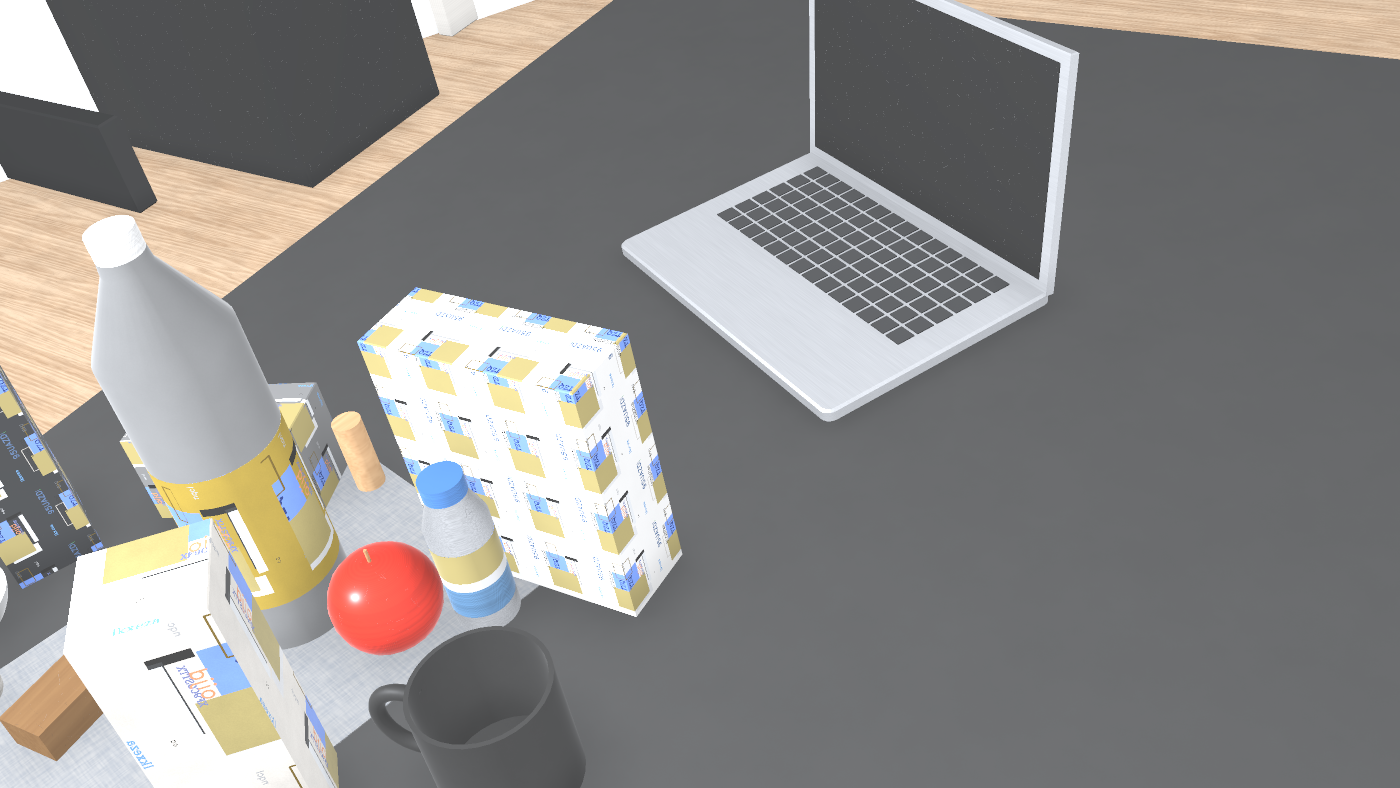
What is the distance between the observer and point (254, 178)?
2943mm

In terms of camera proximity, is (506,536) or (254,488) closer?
(254,488)

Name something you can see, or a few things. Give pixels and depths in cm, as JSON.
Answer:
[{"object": "bottle", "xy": [466, 548], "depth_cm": 89.6}, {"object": "laptop", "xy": [887, 204], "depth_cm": 124.4}]

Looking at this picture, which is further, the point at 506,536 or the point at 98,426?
the point at 98,426

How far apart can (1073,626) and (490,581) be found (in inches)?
14.47

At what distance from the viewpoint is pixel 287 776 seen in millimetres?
783

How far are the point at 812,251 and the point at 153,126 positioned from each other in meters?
2.285

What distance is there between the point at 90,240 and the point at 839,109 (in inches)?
26.96

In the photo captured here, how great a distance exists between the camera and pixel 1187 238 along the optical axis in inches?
45.40

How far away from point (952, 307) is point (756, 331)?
0.155 m

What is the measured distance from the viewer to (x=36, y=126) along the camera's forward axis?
2.914 meters

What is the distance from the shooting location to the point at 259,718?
75.3 cm

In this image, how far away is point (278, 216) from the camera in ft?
9.185

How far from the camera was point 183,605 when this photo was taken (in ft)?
2.316

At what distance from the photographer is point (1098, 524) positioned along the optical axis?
928 mm

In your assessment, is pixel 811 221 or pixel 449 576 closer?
pixel 449 576

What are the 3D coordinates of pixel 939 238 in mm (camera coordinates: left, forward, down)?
(-200, 1191, -130)

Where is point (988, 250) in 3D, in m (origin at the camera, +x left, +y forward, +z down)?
(-0.234, 1.152, -0.116)
